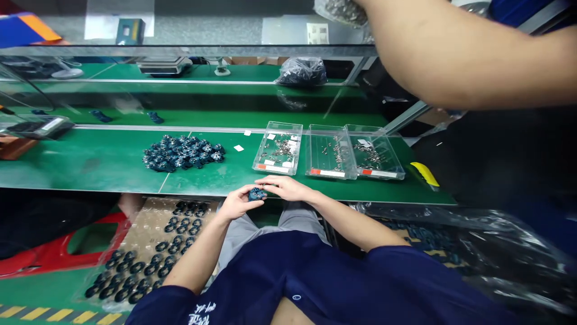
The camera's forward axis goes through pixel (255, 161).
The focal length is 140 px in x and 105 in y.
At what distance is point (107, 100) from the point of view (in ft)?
5.16

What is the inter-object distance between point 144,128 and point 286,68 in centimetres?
97.1

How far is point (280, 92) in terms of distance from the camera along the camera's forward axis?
1.06m

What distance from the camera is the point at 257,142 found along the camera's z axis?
2.152 feet

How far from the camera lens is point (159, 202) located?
2.782ft

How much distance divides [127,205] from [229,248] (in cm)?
79.4

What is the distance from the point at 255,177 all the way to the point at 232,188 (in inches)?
3.84

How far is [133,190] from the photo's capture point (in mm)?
514

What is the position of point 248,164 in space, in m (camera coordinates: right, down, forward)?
(-0.030, 0.018, 0.575)

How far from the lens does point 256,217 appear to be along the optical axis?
1088 mm

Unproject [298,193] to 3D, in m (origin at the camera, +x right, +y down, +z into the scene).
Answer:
(0.100, 0.098, 0.332)

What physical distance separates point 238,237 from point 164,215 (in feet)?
1.76

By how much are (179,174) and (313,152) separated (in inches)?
22.41

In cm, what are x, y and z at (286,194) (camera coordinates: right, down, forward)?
(7.3, 10.5, 33.9)

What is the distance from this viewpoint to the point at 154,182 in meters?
0.54

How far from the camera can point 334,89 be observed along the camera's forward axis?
1.01 meters

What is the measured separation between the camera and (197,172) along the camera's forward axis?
56.0 centimetres
